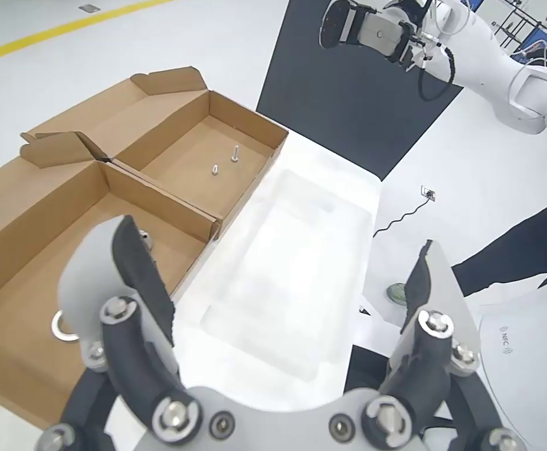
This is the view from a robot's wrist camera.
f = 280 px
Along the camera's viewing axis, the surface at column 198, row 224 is 476 millimeters out.
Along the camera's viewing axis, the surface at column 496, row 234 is 2121 millimeters out.
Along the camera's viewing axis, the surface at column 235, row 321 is 443 millimeters out.
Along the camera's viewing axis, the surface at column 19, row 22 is 1755 millimeters out.
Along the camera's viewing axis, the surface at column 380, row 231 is 1693 millimeters out.
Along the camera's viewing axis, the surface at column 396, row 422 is 55 millimeters out.
